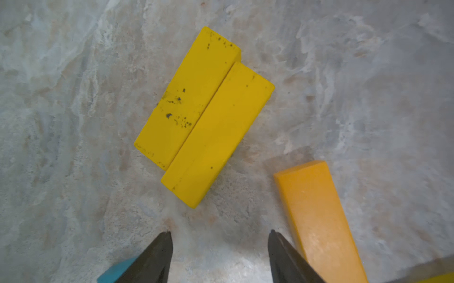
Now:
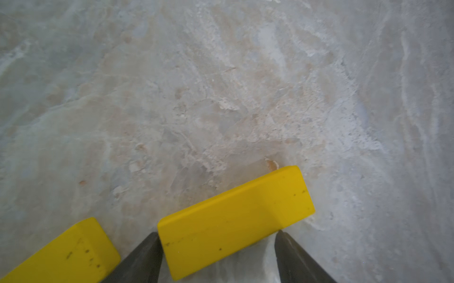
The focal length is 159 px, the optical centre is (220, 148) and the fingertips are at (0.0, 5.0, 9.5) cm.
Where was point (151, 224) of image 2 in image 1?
[257, 35]
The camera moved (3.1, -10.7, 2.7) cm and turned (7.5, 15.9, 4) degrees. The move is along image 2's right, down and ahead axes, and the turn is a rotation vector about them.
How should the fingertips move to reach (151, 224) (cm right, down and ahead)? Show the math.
In image 1: (257, 35)
Lens distortion: small
Without the rotation = (257, 35) rotated by (-7.5, -15.9, -4) degrees = (205, 65)
Parallax in y = 65 − 224 = -159 px
Pixels from centre = 65 − 148 = -83 px
Depth = (focal length × move down − pixels from centre × move ahead) / parallax = (159 × (-10.7) − (-83) × 2.7) / (-159) = (-1701.3 − (-224.1)) / (-159) = -1477.2 / (-159) = 9.3 cm
Right of the camera ≈ -4.0 cm
Down from the camera ≈ 4.2 cm
From the fingertips = (right, down, depth) − fingertips = (-4.0, 4.2, 9.3) − (0.0, 5.0, 9.5) = (-4.0, -0.8, -0.2) cm
Between the fingers? maybe
